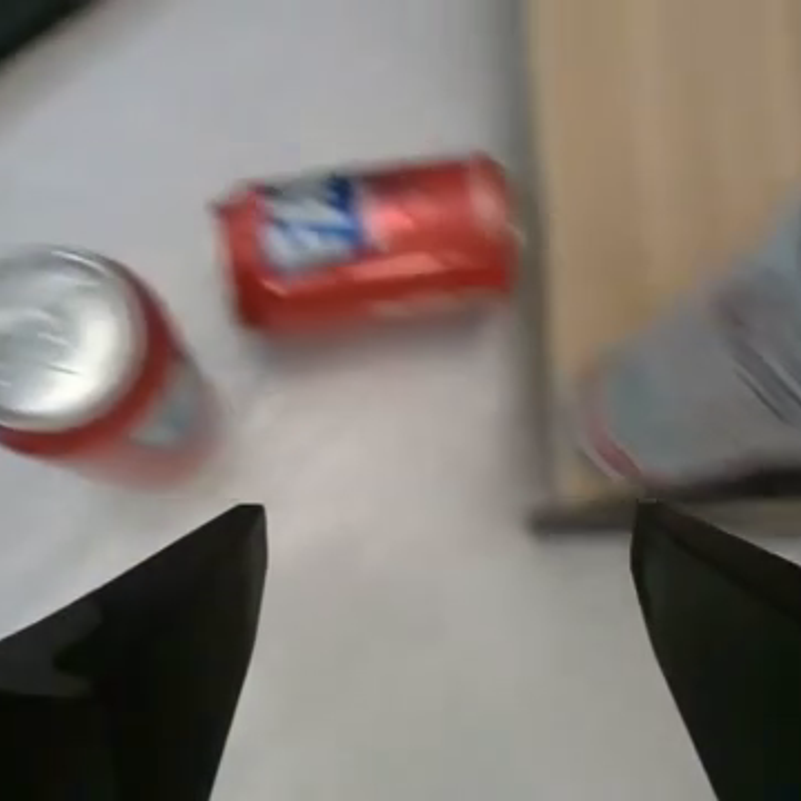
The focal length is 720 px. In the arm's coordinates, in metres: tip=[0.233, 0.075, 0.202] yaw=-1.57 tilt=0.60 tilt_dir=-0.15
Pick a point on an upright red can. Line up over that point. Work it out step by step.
Upright red can: at (61, 354)
Going straight down, the gripper lands at: (352, 571)
Gap right in the picture ≈ -0.089 m
Gap up in the picture ≈ 0.055 m
Picture right, in the arm's axes = (cos(yaw), sin(yaw)) = (cos(-1.57), sin(-1.57)) = (0.001, -1.000)
Picture up, in the arm's axes = (-sin(yaw), cos(yaw)) = (1.000, 0.001)
Move = gap right * picture right + gap up * picture up = -0.089 * (0.001, -1.000) + 0.055 * (1.000, 0.001) = (0.055, 0.089) m
Target = tip + move = (0.233, 0.075) + (0.055, 0.089) = (0.288, 0.164) m
Length of the move = sqrt(0.055^2 + 0.089^2) = 0.105 m
Lined up already (within 0.02 m)? 0.105 >= 0.02, so no
